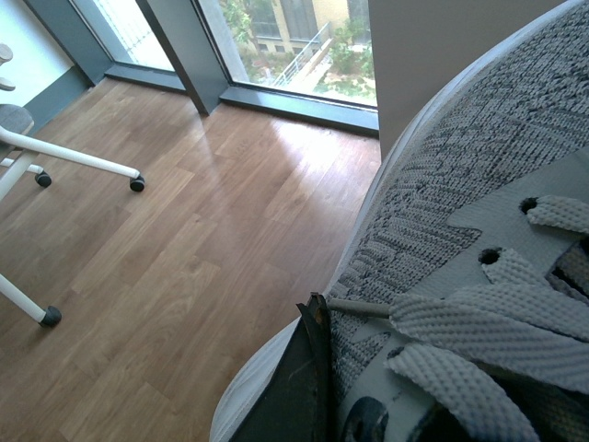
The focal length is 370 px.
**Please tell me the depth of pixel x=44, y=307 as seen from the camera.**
Pixel x=44, y=307 sits 110.4 centimeters from the camera.

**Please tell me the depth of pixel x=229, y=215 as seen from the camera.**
Pixel x=229, y=215 sits 115.2 centimeters from the camera.

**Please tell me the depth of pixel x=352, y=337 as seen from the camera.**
Pixel x=352, y=337 sits 8.1 centimeters from the camera.

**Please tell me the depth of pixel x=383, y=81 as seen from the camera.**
Pixel x=383, y=81 sits 58.3 centimeters from the camera.

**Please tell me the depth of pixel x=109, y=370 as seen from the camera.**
Pixel x=109, y=370 sits 92.4 centimeters from the camera.

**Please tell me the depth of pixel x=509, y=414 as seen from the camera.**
Pixel x=509, y=414 sits 6.3 centimeters from the camera.

